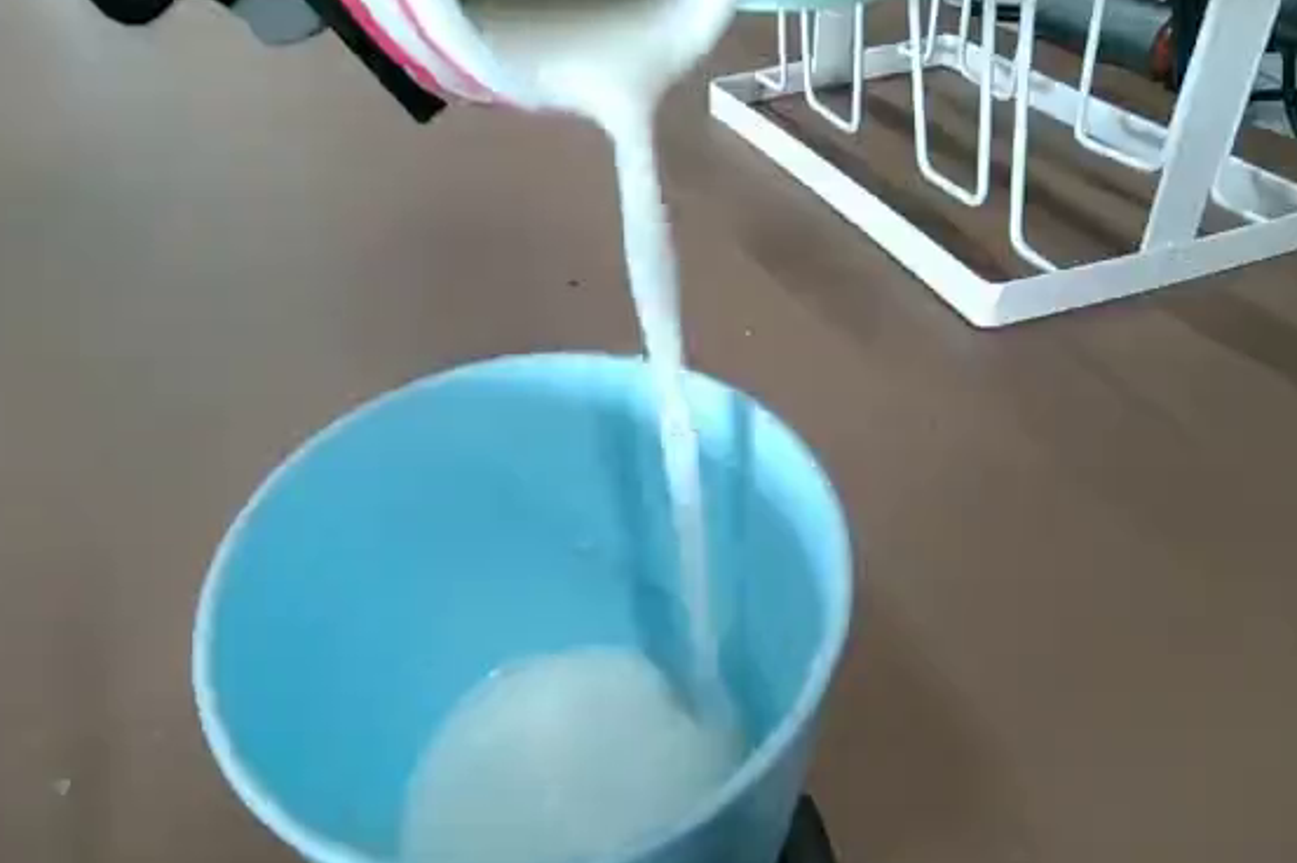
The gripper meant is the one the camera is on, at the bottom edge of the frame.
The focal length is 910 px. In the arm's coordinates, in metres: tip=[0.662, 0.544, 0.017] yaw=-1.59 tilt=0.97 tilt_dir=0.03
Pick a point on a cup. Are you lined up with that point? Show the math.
Cup: pixel (374, 624)
Spot straight below the gripper: (595, 826)
Gap right in the image ~ -0.027 m
Gap up in the image ~ 0.007 m
Image right, in the arm's axes = (cos(yaw), sin(yaw)) = (cos(-1.59), sin(-1.59)) = (-0.019, -1.000)
Image up, in the arm's axes = (-sin(yaw), cos(yaw)) = (1.000, -0.019)
Move = gap right * image right + gap up * image up = -0.027 * (-0.019, -1.000) + 0.007 * (1.000, -0.019) = (0.008, 0.027) m
Target = tip + move = (0.662, 0.544) + (0.008, 0.027) = (0.670, 0.571) m
Distance to move = sqrt(0.008**2 + 0.027**2) = 0.028 m
Lined up (within 0.02 m)? 0.028 >= 0.02, so no
